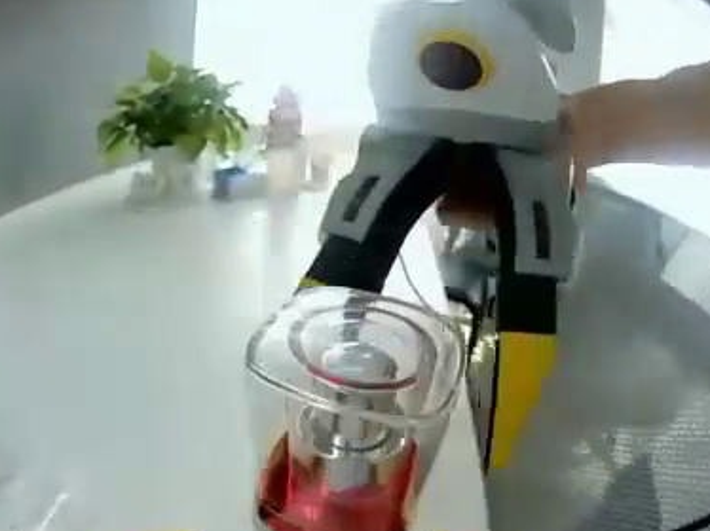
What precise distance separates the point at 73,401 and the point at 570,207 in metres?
0.359

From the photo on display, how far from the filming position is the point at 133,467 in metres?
0.209

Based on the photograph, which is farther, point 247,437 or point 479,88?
point 247,437

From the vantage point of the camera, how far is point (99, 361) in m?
0.310

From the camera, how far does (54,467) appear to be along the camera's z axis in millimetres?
193

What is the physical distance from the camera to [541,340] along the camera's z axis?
12.8 centimetres

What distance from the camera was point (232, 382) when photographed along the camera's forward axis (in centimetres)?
30.5

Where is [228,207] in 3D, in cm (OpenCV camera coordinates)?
(-26.6, -13.2, 83.5)

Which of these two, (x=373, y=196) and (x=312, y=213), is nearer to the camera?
(x=373, y=196)

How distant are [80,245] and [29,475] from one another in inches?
20.96

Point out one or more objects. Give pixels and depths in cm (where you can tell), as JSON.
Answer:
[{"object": "pump bottle", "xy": [346, 450]}, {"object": "white table", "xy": [90, 336], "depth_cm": 34.5}]

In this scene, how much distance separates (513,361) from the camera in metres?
0.126

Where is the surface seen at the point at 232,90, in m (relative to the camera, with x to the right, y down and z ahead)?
(-0.288, -0.456, 0.915)

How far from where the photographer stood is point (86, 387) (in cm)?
27.4

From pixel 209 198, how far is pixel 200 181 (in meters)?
0.051

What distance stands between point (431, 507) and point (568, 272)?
167 mm

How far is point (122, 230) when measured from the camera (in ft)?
2.224
